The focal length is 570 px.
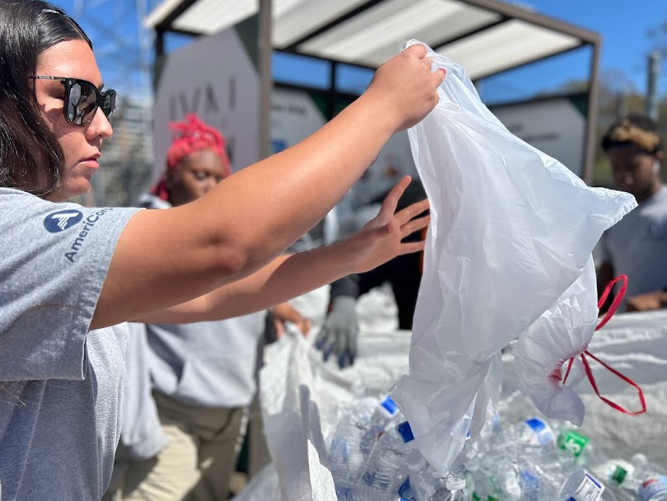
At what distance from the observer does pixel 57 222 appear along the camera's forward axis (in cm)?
67

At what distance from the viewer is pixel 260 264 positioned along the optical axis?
70 centimetres

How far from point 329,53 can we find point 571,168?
2.63 meters

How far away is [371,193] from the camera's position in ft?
20.3

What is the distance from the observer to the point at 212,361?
2.15 m

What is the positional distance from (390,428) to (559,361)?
1.36 ft

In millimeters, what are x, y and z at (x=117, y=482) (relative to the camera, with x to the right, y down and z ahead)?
(-762, 817, 1997)

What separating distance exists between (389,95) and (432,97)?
95 mm

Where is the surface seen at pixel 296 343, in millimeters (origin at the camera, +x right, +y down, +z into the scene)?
(-127, 313, 1932)

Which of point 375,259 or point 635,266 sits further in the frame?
point 635,266

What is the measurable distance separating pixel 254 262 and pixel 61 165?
37 centimetres

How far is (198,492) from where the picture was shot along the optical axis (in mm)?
2305

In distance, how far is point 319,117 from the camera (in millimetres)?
5720

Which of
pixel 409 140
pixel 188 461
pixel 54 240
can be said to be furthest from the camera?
pixel 188 461

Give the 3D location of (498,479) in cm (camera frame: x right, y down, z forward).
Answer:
(38, 52, 130)

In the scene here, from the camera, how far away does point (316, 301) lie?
3.48 meters

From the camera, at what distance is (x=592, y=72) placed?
4298mm

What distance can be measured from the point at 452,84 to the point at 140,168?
1177 centimetres

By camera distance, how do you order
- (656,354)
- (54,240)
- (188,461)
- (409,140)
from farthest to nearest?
(188,461)
(656,354)
(409,140)
(54,240)

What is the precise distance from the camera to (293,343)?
76.7 inches

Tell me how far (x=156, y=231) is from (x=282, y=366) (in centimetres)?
118

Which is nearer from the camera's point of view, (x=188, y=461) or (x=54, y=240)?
(x=54, y=240)

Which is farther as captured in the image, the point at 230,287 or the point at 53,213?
the point at 230,287
